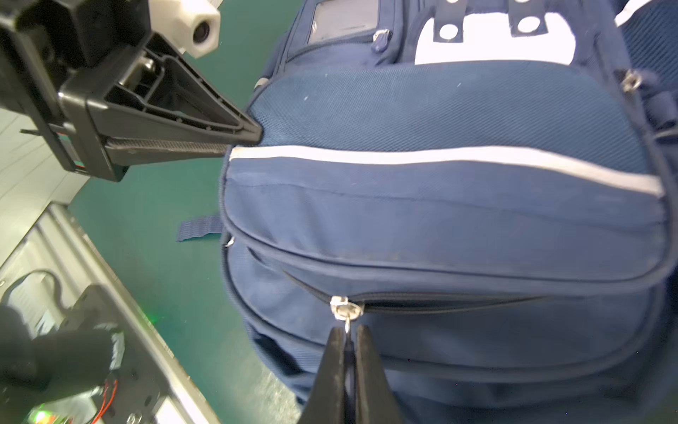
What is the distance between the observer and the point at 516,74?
12.6 centimetres

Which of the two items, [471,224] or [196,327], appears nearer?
[471,224]

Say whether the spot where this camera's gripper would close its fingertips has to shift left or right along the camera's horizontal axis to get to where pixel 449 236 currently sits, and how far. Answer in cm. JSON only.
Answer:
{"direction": "right", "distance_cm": 4.9}

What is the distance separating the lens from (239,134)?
15.0cm

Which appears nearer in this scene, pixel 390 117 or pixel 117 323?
pixel 390 117

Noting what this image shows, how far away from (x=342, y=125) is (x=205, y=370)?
11.15 inches

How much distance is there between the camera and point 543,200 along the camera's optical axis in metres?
0.103

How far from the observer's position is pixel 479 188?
107mm

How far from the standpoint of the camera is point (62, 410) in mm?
260

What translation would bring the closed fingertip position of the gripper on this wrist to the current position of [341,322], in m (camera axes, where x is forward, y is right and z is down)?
(0.006, 0.001, -0.006)

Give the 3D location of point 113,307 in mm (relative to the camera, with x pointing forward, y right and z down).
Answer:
(310, -295, 119)

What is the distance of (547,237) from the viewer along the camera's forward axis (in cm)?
10.1

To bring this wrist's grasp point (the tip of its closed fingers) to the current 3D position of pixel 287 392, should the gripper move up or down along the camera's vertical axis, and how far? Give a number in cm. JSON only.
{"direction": "down", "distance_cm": 11.4}

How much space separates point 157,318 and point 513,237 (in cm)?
37.5

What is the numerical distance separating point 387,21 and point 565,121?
15.6cm

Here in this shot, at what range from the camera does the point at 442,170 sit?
11.2 centimetres

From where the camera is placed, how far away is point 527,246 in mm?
102

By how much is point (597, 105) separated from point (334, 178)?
0.134m

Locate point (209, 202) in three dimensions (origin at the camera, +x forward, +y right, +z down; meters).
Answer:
(0.326, -0.177, -0.011)

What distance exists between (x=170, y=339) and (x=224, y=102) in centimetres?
27.6

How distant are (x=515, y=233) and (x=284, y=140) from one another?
126 mm

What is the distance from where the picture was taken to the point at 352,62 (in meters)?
0.191

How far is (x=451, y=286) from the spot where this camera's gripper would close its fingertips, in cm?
5.2

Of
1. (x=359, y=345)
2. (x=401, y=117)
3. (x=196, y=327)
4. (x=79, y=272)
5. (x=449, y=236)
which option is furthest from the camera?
(x=79, y=272)

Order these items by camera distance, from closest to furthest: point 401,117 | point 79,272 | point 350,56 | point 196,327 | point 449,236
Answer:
point 449,236, point 401,117, point 350,56, point 196,327, point 79,272

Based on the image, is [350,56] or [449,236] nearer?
[449,236]

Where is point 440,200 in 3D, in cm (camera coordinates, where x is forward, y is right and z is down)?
(11.0, 4.7, -0.4)
